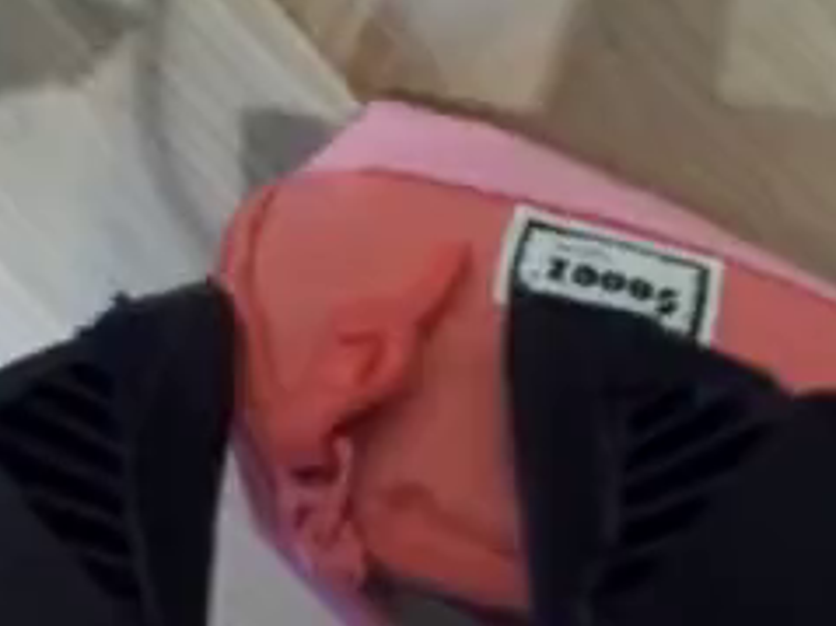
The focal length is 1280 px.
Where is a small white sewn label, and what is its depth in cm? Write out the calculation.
Location: (575, 260)
Opposite edges: (506, 254), (720, 292)
Size in pixels = sqrt((720 - 506)^2 + (292 - 254)^2) = 217 px
True size ≈ 3.8 cm
Depth = focal length * true size / size in pixels = 1280 * 3.8 / 217 = 22.4 cm
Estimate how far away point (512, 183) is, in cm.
23.1
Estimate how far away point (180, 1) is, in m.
0.26
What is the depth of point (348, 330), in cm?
20.2
